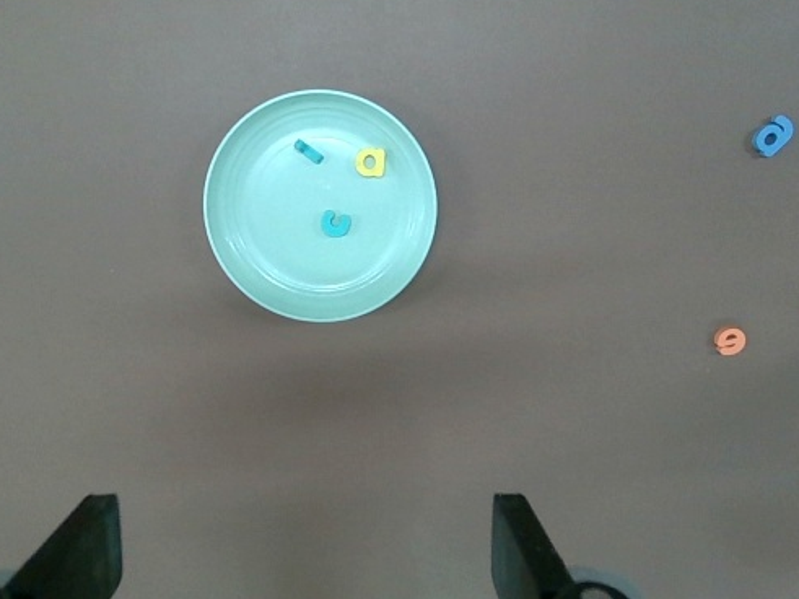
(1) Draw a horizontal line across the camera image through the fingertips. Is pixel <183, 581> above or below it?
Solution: In the camera image, pixel <183, 581> is below the fingertips.
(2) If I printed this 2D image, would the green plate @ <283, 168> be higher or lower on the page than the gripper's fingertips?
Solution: The green plate @ <283, 168> is higher in the 2D image.
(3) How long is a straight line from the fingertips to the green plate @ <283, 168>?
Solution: About 41.0 centimeters straight-line.
